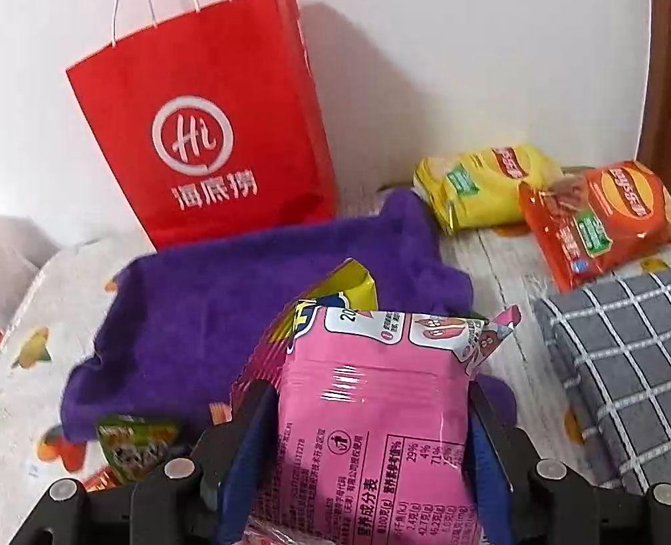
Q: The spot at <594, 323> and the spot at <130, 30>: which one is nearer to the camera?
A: The spot at <594, 323>, by the look of it.
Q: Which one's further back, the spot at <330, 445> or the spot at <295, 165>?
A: The spot at <295, 165> is further away.
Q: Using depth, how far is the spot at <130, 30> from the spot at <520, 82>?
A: About 0.488 m apart.
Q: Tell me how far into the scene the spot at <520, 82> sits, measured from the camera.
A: I'd say 0.437 m.
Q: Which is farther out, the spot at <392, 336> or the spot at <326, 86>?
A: Looks like the spot at <326, 86>.
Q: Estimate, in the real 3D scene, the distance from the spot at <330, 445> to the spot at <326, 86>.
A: Looks like 0.447 m.
